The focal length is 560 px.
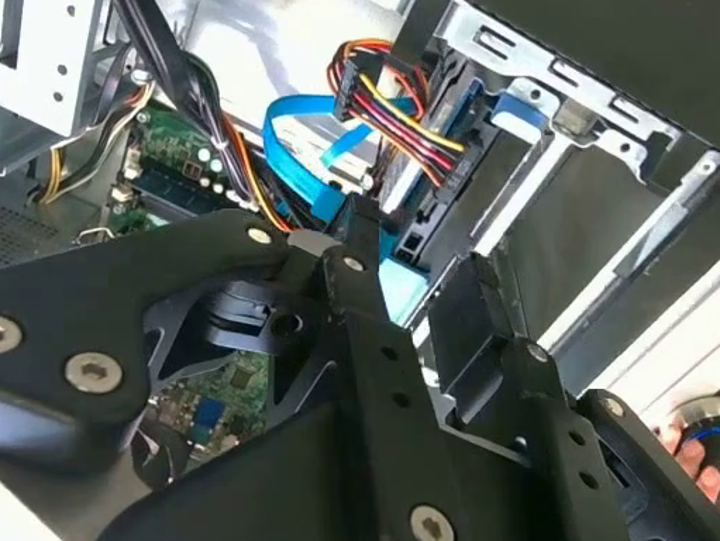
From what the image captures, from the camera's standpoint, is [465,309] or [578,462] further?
[465,309]

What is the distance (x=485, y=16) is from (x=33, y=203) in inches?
13.24

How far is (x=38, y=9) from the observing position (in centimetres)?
18.0

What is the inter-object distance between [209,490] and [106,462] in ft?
0.046

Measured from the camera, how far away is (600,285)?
202 mm

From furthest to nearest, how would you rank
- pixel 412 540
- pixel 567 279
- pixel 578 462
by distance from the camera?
1. pixel 567 279
2. pixel 578 462
3. pixel 412 540

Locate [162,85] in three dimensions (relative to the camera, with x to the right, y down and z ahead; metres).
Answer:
(-0.088, -0.083, 0.253)

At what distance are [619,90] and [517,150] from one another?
0.040m

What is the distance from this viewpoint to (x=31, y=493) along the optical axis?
63 mm

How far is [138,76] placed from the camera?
1.001 feet

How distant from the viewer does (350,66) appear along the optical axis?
18.9 centimetres

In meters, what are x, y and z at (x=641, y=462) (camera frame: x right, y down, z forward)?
(0.054, 0.037, 0.105)

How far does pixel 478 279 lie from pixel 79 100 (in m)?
0.152

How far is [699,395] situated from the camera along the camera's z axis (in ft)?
1.425

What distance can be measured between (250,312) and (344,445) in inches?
1.67

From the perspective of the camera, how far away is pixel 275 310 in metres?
0.114

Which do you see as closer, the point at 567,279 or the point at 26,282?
the point at 26,282

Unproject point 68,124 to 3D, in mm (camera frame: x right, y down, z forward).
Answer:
(-103, -51, 200)

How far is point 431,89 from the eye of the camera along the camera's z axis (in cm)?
25.5

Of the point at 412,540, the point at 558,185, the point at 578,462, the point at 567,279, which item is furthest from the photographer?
the point at 558,185

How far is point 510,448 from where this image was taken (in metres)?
0.102

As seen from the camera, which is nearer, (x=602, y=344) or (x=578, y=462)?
(x=578, y=462)

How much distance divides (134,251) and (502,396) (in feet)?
0.249
